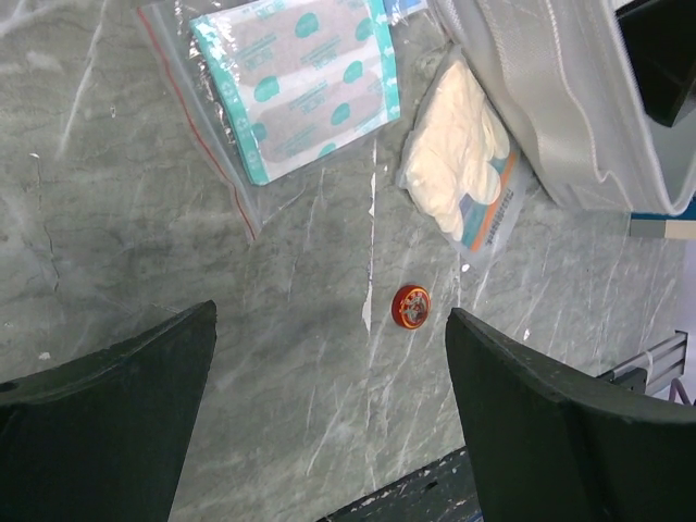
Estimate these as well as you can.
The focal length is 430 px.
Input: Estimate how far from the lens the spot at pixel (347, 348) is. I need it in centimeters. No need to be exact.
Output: Depth: 23 centimeters.
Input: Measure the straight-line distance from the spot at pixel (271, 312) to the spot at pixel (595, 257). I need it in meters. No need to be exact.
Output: I'd say 0.35 meters.
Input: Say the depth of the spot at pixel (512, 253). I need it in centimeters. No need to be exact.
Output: Approximately 32 centimeters.
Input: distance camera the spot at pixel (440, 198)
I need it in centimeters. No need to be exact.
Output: It's about 25 centimeters away.
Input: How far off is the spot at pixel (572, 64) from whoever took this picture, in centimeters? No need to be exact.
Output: Its depth is about 22 centimeters.
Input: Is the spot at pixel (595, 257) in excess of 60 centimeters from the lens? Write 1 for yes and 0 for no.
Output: 0
